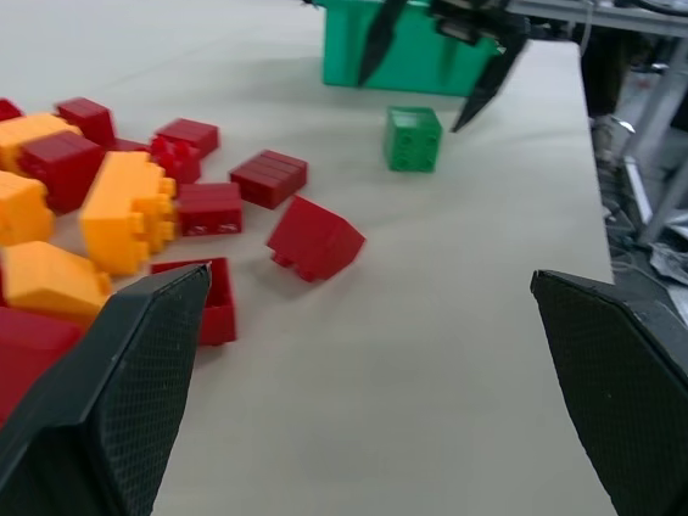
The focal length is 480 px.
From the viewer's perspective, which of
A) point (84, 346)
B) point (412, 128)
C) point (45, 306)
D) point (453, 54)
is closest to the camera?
point (84, 346)

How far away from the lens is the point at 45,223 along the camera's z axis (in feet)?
0.753

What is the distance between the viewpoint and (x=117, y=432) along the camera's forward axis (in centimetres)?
6.1

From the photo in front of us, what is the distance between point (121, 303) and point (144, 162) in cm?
18.8

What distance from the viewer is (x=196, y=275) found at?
0.308 feet

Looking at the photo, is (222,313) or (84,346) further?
(222,313)

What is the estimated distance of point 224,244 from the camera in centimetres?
24.0

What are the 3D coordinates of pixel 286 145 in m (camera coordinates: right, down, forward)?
(-0.041, -0.081, 0.344)

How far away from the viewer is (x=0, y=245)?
223mm

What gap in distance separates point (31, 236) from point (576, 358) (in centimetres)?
23.7

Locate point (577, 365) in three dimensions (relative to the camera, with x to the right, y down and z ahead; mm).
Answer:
(41, 19, 85)

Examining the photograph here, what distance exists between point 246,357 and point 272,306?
30mm

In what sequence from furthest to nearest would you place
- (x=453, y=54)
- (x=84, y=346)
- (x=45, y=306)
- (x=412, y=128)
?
1. (x=453, y=54)
2. (x=412, y=128)
3. (x=45, y=306)
4. (x=84, y=346)

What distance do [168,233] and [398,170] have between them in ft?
0.529

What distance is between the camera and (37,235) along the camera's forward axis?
0.227 m

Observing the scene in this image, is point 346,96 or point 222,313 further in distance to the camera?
point 346,96

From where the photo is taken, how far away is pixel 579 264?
0.825ft

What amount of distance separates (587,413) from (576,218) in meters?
0.238

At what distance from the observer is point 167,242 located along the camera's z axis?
0.236 m

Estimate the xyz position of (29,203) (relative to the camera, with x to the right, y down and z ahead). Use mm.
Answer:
(-144, -25, 216)

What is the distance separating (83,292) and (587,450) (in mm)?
166

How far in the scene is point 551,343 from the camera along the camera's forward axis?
0.097 m
